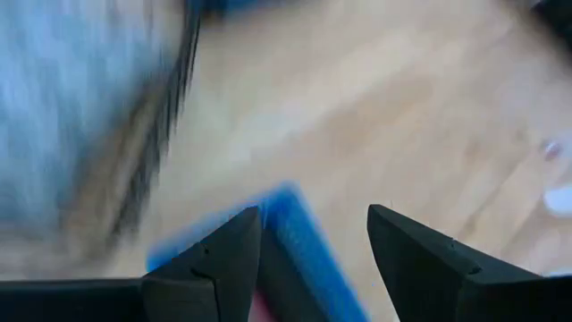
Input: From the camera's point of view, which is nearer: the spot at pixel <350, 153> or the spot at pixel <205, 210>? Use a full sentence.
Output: Of the spot at pixel <350, 153> and the spot at pixel <205, 210>, the one in front from the camera's view is the spot at pixel <205, 210>.
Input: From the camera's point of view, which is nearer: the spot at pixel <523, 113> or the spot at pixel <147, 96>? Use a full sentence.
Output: Of the spot at pixel <523, 113> and the spot at pixel <147, 96>, the one in front from the camera's view is the spot at pixel <147, 96>.
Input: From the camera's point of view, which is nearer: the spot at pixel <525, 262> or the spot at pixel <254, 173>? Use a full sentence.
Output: Of the spot at pixel <525, 262> and the spot at pixel <254, 173>, the one in front from the camera's view is the spot at pixel <254, 173>.
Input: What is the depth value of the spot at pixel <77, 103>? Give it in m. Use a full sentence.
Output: The image puts the spot at pixel <77, 103> at a depth of 0.188 m.
